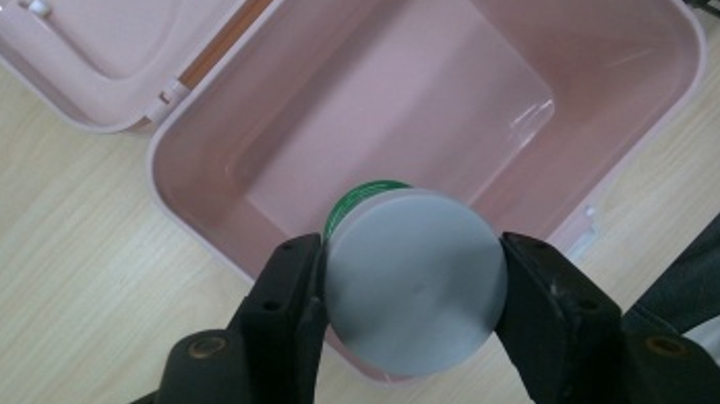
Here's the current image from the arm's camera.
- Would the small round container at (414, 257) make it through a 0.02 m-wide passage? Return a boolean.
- False
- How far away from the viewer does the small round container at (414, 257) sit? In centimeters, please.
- 9.3 cm or so.
